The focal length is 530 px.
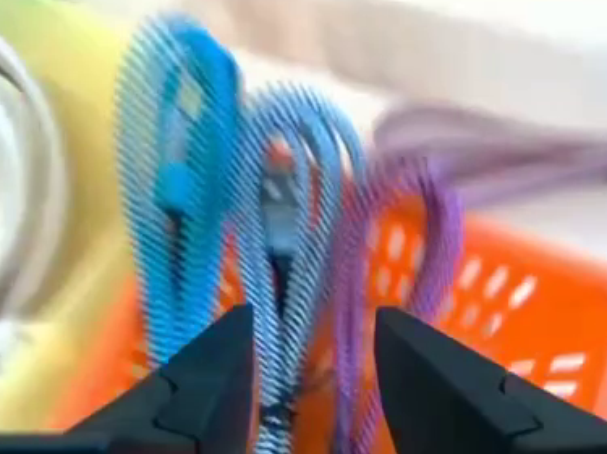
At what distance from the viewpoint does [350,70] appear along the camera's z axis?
228 mm

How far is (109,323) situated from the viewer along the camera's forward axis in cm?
13.9

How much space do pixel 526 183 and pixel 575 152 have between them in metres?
0.02

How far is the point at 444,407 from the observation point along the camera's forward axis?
0.08m

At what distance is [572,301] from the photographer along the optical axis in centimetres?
13.0

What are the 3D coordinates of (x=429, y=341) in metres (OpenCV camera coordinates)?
(0.021, 0.019, 0.089)

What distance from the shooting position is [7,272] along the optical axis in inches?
6.12

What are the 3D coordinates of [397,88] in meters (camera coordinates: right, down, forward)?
(0.038, -0.058, 0.223)

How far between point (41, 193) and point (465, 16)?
0.19m

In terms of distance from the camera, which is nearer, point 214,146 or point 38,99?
point 214,146

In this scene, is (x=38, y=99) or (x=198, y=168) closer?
(x=198, y=168)

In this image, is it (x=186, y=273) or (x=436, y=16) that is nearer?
(x=186, y=273)

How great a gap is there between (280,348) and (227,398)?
0.152ft

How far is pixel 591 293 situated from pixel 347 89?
0.13 metres

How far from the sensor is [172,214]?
0.12 meters

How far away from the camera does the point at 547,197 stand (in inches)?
7.94

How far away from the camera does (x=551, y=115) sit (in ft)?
0.70
